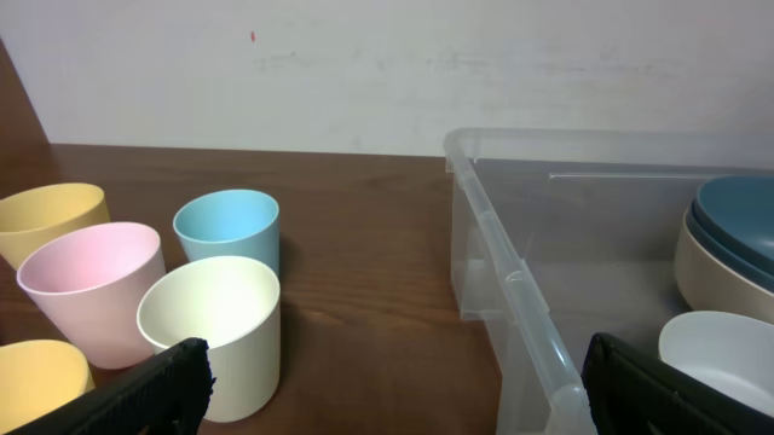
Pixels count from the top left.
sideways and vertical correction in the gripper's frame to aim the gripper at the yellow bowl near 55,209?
Move the gripper 28.2cm left and 6.5cm down.

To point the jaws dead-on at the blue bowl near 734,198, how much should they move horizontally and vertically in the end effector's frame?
The gripper should go 30.8cm right and 6.5cm down.

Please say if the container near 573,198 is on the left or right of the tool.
Right, no doubt.

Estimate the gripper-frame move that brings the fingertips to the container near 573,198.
Move 16.4cm right, 6.6cm down and 25.1cm forward.

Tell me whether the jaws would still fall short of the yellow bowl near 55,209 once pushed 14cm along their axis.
yep

